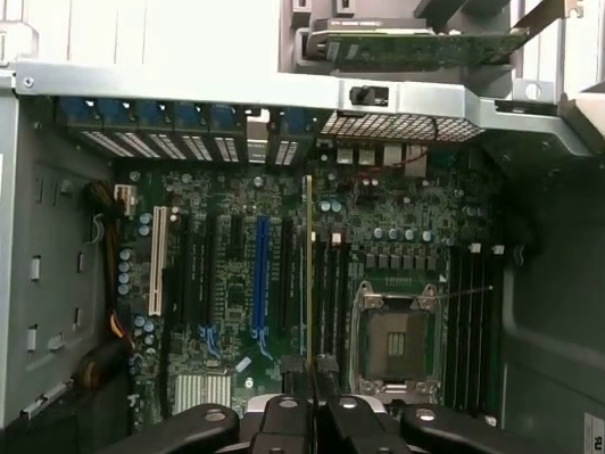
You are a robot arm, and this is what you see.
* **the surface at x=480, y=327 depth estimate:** 38.3 cm
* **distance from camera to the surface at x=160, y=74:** 21.6 cm
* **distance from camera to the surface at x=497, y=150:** 32.3 cm
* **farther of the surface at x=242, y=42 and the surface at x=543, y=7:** The surface at x=242, y=42
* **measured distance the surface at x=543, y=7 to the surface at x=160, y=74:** 26.1 cm
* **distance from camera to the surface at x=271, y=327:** 36.7 cm
